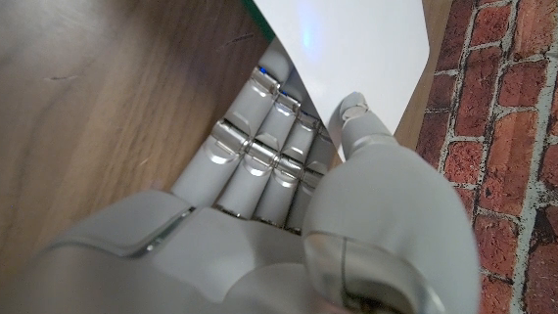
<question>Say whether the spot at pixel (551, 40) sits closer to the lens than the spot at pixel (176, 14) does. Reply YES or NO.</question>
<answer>NO</answer>
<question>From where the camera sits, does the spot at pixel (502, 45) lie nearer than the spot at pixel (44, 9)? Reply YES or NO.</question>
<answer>NO</answer>
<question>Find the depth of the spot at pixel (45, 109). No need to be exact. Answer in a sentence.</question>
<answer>From the lens, the spot at pixel (45, 109) is about 120 mm away.</answer>
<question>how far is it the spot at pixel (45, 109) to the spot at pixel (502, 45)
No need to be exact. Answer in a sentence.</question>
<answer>The distance of the spot at pixel (45, 109) from the spot at pixel (502, 45) is about 675 mm.</answer>
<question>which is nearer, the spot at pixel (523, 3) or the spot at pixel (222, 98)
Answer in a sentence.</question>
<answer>Of the two, the spot at pixel (523, 3) and the spot at pixel (222, 98), the one nearest the camera is the spot at pixel (222, 98).</answer>
